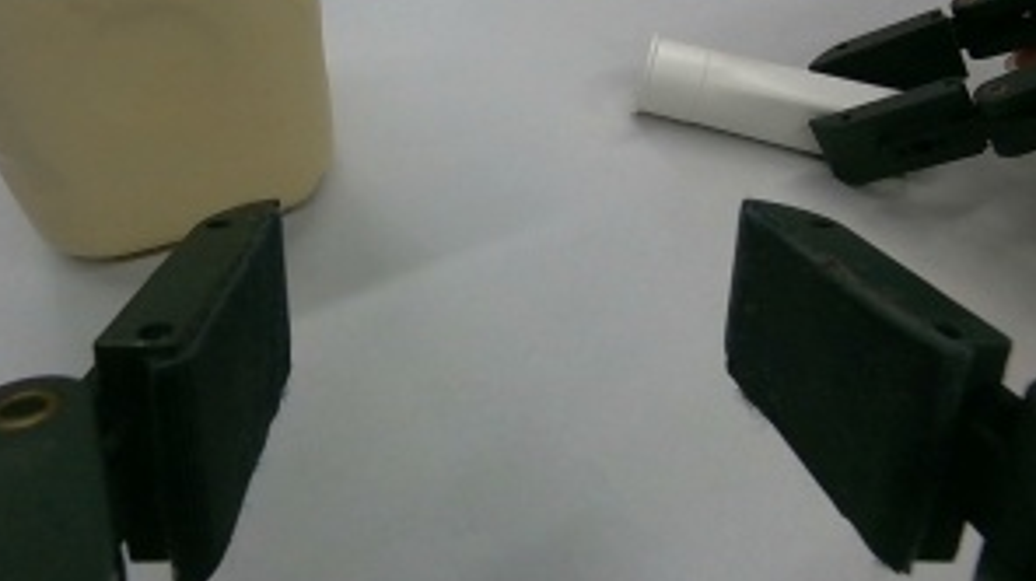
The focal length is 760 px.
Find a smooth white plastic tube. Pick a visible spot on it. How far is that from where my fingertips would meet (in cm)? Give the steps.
Where the fingertips would meet: pixel (511, 250), depth ≈ 11.4 cm
Smooth white plastic tube: pixel (754, 99), depth ≈ 23.6 cm
Forward = object depth - fingertip depth = 23.6 - 11.4 = 12.2 cm
Right of the fingertips ≈ 8.6 cm
Down from the fingertips ≈ -3.9 cm
Distance = sqrt(forward^2 + right^2 + down^2) = sqrt(12.2^2 + 8.6^2 + (-3.9)^2) = 15.4 cm
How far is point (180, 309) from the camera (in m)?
0.07
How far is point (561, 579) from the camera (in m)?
0.15
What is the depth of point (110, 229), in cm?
19.3
